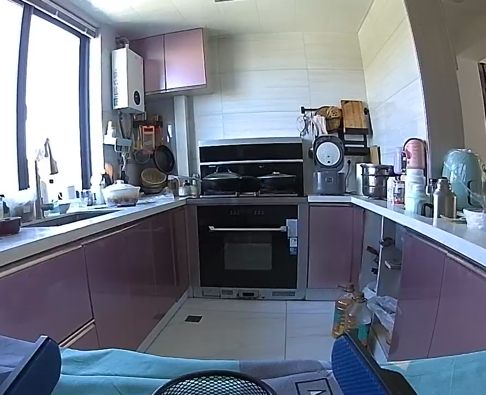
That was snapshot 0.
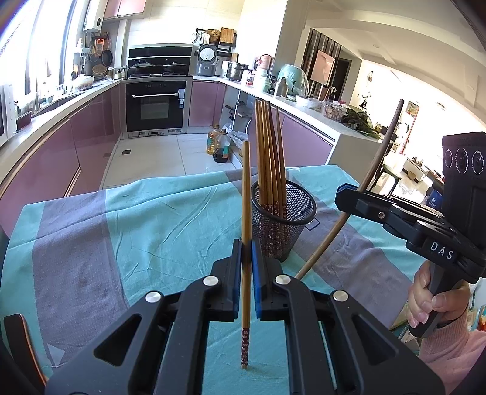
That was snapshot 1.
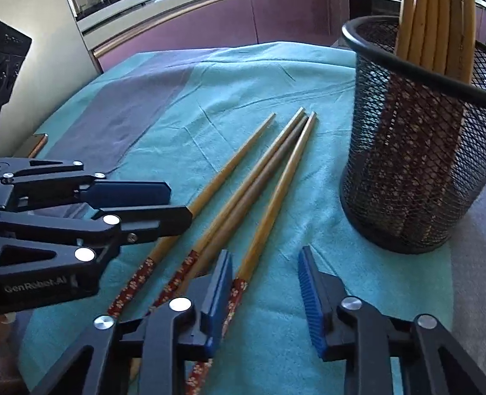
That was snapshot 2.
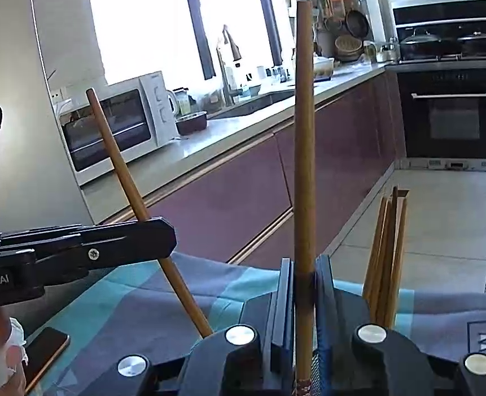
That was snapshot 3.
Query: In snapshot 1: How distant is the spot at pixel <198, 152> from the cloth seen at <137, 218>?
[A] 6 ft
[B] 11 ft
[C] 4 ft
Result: A
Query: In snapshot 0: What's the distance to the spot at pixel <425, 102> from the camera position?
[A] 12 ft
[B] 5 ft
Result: B
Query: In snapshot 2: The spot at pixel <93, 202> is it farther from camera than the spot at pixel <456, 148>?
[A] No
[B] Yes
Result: B
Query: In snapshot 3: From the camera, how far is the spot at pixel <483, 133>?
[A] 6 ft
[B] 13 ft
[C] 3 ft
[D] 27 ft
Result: A
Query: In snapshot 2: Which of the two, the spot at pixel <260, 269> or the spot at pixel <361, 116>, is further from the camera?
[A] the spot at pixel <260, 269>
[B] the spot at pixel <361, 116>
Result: A
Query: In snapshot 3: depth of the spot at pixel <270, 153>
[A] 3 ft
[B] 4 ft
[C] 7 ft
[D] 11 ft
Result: B
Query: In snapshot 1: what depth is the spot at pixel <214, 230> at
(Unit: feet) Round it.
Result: 1 ft
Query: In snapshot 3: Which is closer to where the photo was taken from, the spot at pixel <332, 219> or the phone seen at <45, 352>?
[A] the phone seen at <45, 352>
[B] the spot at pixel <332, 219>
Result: A
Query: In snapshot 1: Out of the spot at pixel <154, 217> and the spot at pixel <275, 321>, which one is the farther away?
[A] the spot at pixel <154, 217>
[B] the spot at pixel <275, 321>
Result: A
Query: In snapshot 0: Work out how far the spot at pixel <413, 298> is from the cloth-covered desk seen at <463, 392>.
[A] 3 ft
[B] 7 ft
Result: A
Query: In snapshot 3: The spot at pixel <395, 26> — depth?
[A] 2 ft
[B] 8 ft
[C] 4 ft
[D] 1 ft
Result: B
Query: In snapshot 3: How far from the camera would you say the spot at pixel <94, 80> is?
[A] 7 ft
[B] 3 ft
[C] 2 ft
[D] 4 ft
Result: D
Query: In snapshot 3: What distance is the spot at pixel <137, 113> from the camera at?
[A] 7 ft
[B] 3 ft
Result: B
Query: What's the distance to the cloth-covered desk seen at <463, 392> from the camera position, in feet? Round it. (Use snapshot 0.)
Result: 1 ft
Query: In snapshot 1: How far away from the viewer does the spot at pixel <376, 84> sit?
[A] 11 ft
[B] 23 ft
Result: A
